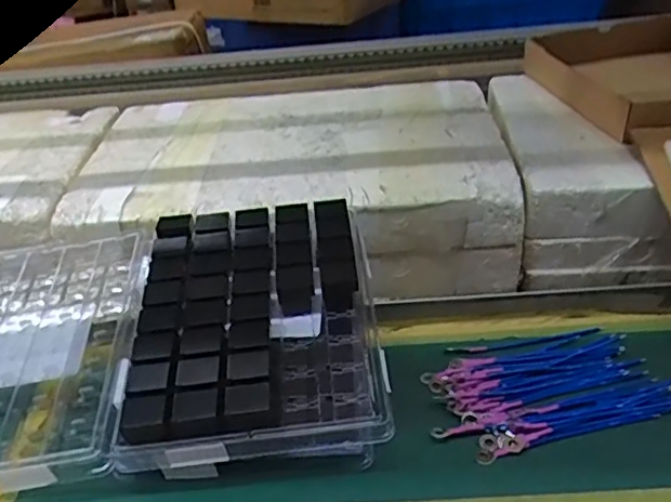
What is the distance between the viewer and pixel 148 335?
0.426m

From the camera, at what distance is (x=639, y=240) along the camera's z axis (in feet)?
2.021

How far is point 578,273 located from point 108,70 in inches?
39.79

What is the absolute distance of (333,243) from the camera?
0.481 m

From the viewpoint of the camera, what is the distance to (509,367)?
0.472 meters

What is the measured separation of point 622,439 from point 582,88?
42.0cm

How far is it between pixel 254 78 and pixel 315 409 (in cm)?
94.4

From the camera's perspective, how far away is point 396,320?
0.524m

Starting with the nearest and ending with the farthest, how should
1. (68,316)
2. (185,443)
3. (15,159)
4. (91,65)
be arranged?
(185,443) → (68,316) → (15,159) → (91,65)

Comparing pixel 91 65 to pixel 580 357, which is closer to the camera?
pixel 580 357

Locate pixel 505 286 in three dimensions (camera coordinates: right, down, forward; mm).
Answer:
(174, 36, 639)

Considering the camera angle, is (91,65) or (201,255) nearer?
(201,255)

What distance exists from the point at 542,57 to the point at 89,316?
1.901ft

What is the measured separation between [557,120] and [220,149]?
1.256 feet

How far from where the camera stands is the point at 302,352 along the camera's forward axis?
17.54 inches

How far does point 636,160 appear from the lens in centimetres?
60.5

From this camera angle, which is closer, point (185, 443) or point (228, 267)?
point (185, 443)

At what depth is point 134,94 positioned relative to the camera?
123.0 cm

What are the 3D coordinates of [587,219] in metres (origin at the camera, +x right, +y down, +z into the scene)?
(0.242, -0.031, 0.604)

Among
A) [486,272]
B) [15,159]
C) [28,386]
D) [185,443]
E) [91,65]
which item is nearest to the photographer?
[185,443]

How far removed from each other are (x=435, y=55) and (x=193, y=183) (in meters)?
0.732

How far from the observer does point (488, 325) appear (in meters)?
0.519

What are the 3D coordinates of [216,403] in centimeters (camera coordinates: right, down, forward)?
(-7.1, 9.2, 37.8)
